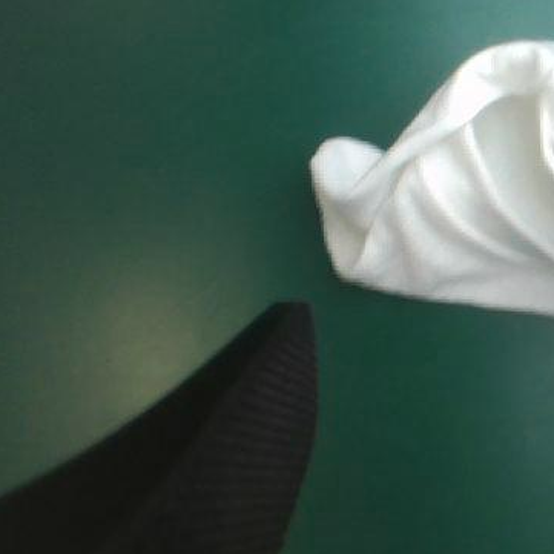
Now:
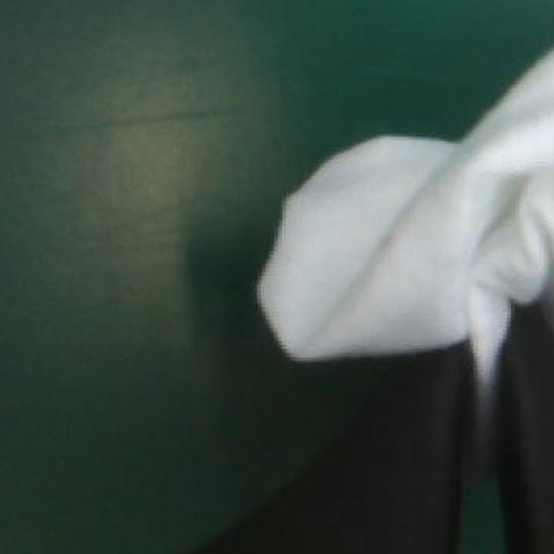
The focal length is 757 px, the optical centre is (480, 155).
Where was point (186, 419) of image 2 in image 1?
[283, 254]
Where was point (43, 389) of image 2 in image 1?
[223, 242]
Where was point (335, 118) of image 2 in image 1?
[351, 119]
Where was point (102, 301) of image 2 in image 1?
[252, 200]
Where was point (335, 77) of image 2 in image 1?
[351, 103]
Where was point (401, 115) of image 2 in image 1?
[377, 117]
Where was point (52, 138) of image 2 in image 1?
[240, 131]
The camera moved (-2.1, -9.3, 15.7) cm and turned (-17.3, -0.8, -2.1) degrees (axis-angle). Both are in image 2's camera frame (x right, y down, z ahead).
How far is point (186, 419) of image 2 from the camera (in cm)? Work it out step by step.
Same point in image 1: (283, 254)
Lens distortion: small
Corrected for the turn = (283, 254) rotated by (17.3, 0.8, 2.1) degrees = (294, 16)
Shift in y = 16 - 419 = -403 px
Pixels from centre = 16 - 155 = -139 px
Depth = (focal length * move down - pixels from centre * move ahead) / shift = (757 * (-9.3) - (-139) * 15.7) / (-403) = (-7040.1 - (-2182.3)) / (-403) = -4857.8 / (-403) = 12.1 cm
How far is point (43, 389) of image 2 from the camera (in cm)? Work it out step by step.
Same point in image 1: (223, 242)
Lens distortion: too large to triangulate
Depth by eye ≈ 12.2 cm
